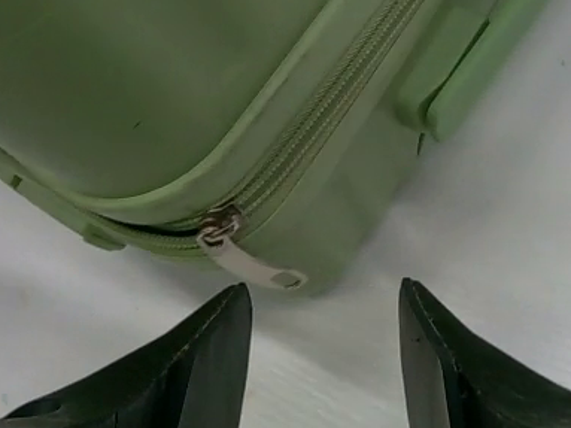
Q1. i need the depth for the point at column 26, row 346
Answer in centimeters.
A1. 33.7 centimeters

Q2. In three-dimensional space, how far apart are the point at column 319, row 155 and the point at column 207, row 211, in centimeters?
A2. 3.5 centimeters

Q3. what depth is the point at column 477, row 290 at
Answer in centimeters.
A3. 26.2 centimeters

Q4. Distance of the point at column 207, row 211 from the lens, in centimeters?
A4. 16.9 centimeters

